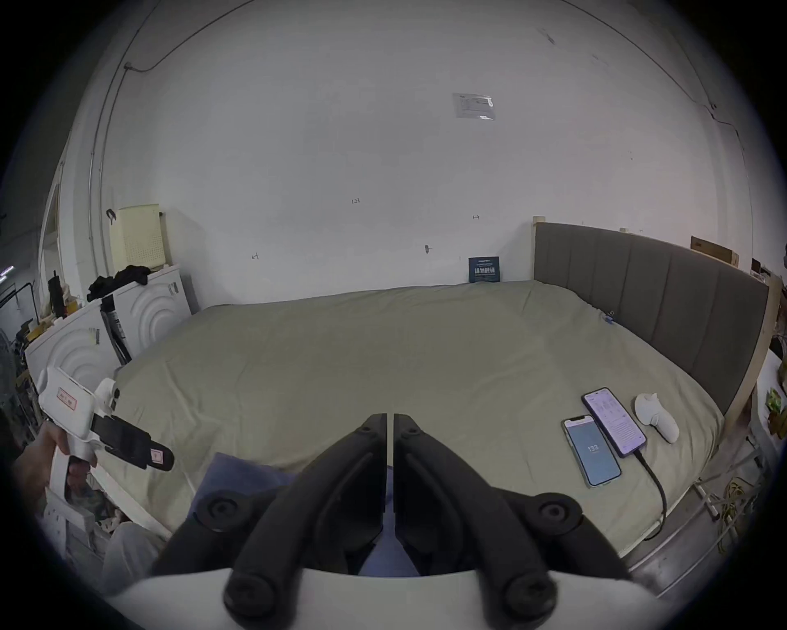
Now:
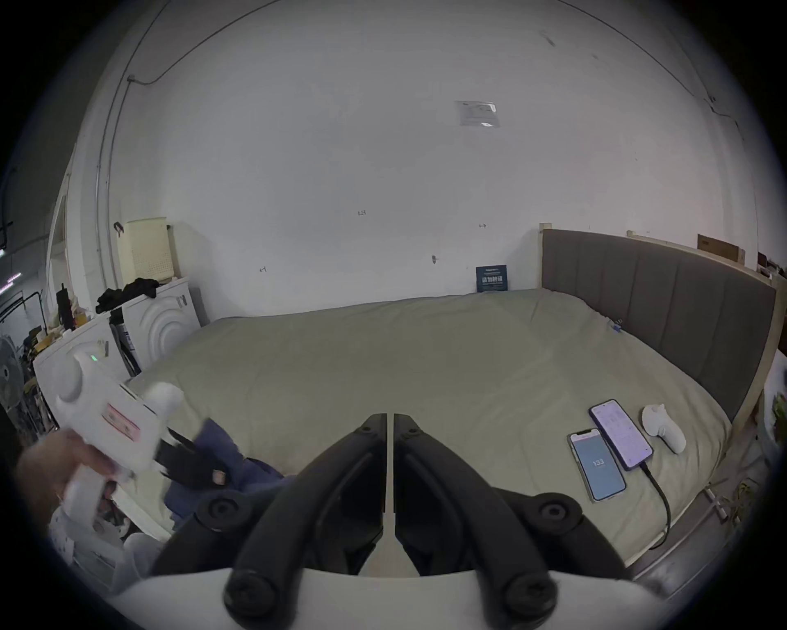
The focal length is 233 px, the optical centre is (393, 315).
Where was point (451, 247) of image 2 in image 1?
[444, 237]
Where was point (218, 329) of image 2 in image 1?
[207, 317]
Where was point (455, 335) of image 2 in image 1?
[447, 323]
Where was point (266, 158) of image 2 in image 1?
[261, 145]
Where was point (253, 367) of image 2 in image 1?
[244, 353]
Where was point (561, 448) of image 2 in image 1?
[555, 433]
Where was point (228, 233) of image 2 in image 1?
[220, 220]
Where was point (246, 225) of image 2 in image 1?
[239, 212]
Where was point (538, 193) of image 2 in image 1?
[532, 187]
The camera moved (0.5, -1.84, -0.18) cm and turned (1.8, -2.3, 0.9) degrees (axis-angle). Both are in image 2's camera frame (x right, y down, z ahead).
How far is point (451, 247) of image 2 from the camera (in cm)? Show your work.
Match in image 1: (444, 237)
Lens distortion: small
Corrected for the turn = (444, 237) rotated by (-1.8, 2.3, -0.9) degrees = (452, 244)
Shift in y = 244 - 247 = -3 px, too small to triangulate
Depth by eye ≈ 113.8 cm
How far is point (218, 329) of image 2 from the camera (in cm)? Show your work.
Match in image 1: (207, 317)
Lens distortion: too large to triangulate
Depth by eye ≈ 106.4 cm
